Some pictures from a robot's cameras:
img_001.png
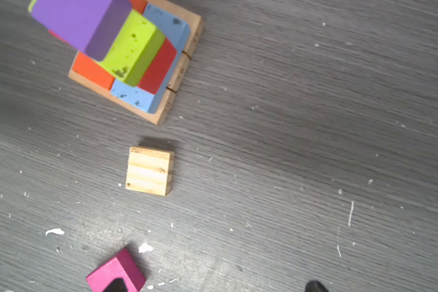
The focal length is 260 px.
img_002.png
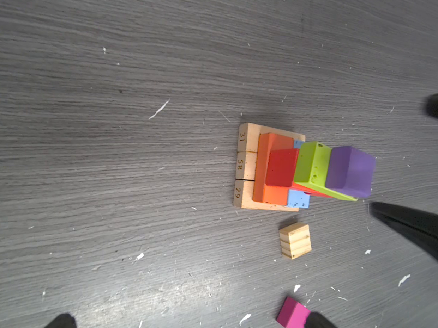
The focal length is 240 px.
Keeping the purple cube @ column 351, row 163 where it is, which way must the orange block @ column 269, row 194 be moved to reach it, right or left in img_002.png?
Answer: right
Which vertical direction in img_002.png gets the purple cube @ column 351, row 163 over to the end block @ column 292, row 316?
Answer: down
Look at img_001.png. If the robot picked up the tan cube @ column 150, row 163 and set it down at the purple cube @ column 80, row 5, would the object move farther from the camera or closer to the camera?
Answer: closer
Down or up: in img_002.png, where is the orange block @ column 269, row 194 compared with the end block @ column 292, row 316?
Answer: up
